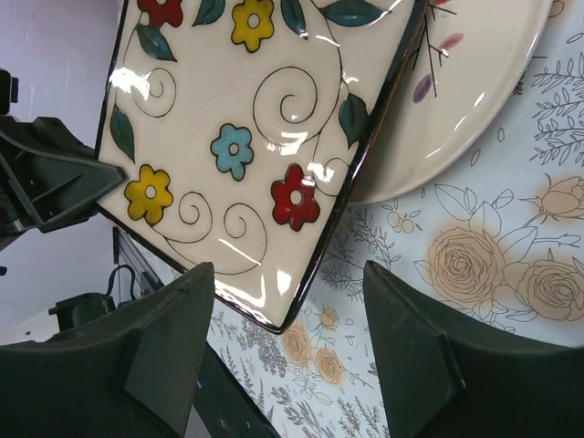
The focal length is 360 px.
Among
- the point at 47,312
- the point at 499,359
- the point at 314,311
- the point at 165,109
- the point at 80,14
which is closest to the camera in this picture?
the point at 499,359

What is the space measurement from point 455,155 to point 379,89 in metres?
0.050

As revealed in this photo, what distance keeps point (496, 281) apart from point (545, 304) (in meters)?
0.021

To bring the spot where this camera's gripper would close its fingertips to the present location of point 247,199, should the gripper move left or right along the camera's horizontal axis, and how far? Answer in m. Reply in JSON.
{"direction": "left", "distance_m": 0.027}

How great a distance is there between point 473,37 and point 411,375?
154 millimetres

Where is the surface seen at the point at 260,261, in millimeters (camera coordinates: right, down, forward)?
(-20, 24, 229)

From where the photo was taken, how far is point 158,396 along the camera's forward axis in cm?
8.7

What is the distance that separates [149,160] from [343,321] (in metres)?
0.188

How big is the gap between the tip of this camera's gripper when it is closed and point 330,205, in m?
0.063

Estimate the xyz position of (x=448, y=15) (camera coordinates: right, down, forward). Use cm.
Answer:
(7.5, -10.0, 17.1)

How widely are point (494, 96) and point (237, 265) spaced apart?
17.2 cm

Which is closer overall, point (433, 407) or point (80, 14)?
point (433, 407)

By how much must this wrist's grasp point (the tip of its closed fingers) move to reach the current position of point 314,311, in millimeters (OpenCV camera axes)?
(19, 51, 136)

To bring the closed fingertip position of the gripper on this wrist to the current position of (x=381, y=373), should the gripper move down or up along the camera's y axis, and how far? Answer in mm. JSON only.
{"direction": "down", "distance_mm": 31}

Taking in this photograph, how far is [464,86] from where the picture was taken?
0.170 m

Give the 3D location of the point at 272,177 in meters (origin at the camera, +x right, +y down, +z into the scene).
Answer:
(-0.012, -0.028, 0.221)

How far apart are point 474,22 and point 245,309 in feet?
0.657

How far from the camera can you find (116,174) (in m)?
0.280

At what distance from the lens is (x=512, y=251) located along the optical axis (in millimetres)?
165

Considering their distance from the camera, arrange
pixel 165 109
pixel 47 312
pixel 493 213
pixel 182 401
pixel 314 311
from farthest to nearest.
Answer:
pixel 47 312
pixel 314 311
pixel 165 109
pixel 493 213
pixel 182 401

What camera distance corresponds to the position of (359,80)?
0.186 metres

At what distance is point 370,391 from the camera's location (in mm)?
245

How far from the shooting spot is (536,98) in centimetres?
15.2

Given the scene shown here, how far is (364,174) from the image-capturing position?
220 millimetres

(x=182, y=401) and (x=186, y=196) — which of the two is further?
(x=186, y=196)

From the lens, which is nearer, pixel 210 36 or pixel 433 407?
pixel 433 407

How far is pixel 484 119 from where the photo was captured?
0.159 m
